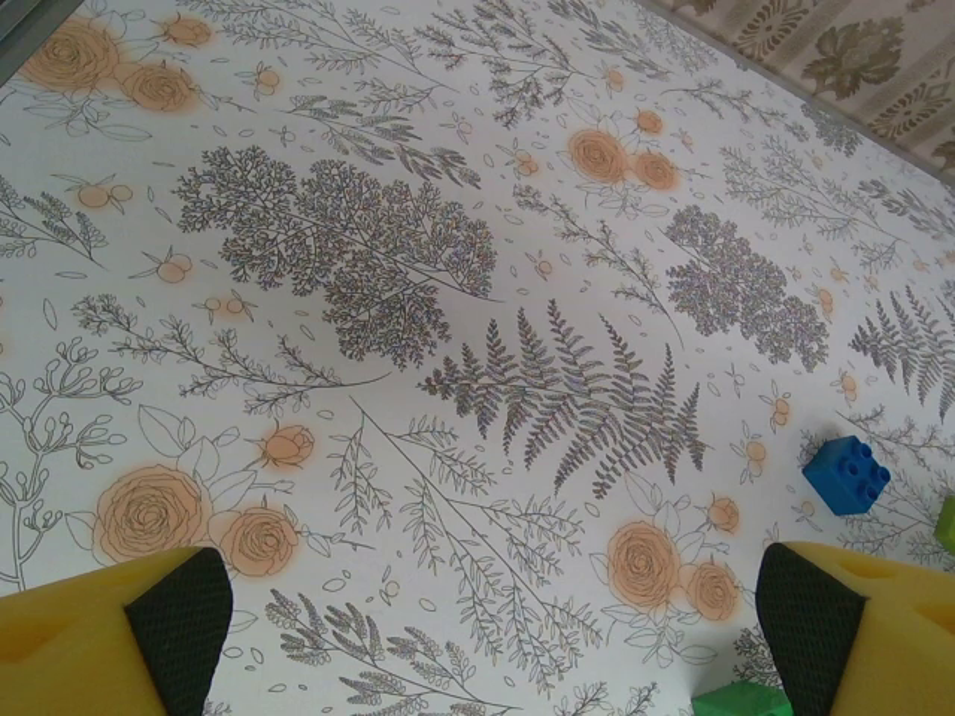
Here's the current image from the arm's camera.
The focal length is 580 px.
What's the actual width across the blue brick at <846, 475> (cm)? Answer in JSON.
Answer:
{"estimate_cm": 3.5}
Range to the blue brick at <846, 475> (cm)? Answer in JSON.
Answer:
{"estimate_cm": 31.5}
